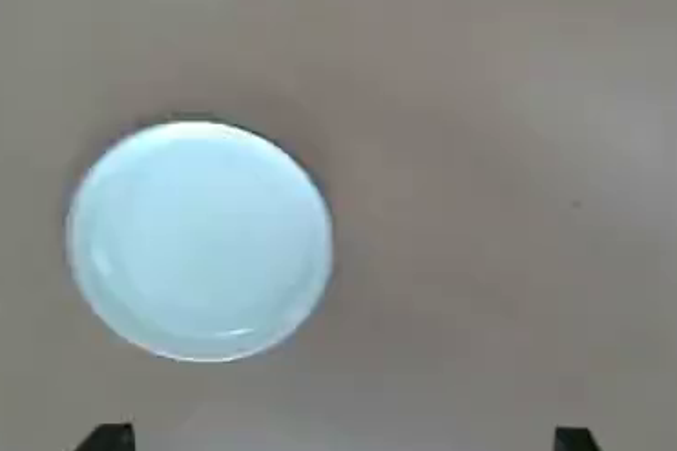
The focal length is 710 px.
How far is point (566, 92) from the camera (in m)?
0.530
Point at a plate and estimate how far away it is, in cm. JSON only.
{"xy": [197, 229], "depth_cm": 52.6}
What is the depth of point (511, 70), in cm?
52.1
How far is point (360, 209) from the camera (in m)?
0.541
